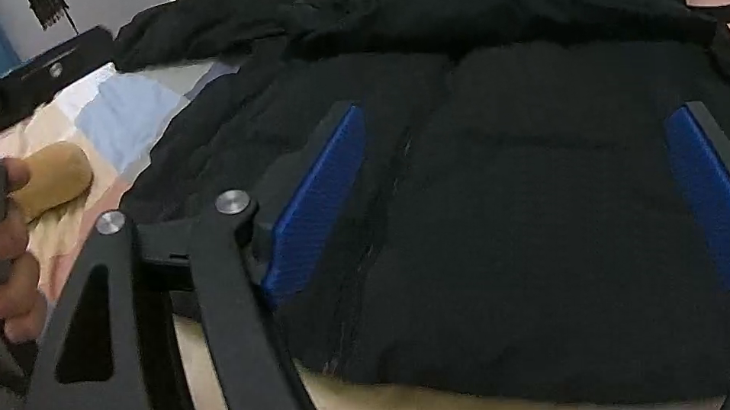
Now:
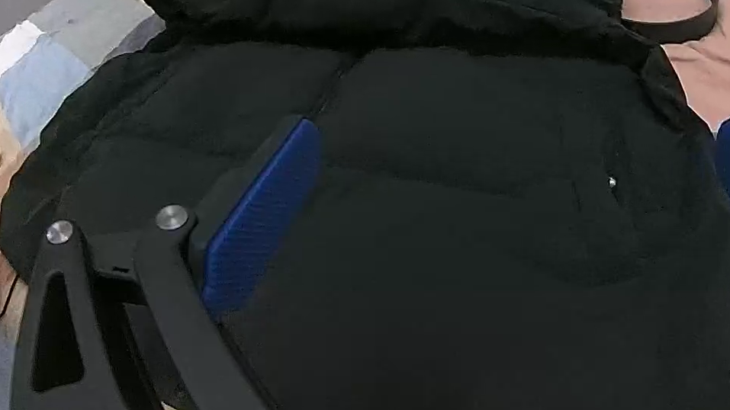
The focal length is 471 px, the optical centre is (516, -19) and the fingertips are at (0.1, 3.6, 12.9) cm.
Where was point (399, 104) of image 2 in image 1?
[507, 91]
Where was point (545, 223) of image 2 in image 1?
[647, 174]
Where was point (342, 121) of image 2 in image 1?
[453, 112]
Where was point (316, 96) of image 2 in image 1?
[427, 93]
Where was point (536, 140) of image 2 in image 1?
[630, 110]
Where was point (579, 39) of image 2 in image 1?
[655, 24]
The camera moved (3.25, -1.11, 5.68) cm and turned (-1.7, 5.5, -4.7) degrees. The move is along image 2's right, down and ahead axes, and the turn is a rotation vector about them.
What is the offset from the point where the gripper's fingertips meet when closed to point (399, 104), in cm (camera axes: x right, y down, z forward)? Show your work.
Same point in image 1: (507, 91)
Lens distortion: too large to triangulate
Estimated depth ≈ 30.8 cm
Right of the camera ≈ -8.0 cm
Down from the camera ≈ 8.4 cm
Offset = (right, down, depth) − fingertips = (-8.0, 8.4, 30.8) − (0.1, 3.6, 12.9) = (-8.1, 4.8, 17.9) cm
Would closing now pinch that exact spot? no
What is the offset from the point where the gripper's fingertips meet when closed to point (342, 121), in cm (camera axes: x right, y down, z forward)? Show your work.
Same point in image 1: (453, 112)
Lens distortion: too large to triangulate
Estimated depth ≈ 29.0 cm
Right of the camera ≈ -11.6 cm
Down from the camera ≈ 9.4 cm
Offset = (right, down, depth) − fingertips = (-11.6, 9.4, 29.0) − (0.1, 3.6, 12.9) = (-11.7, 5.8, 16.1) cm
Would closing now pinch that exact spot? no
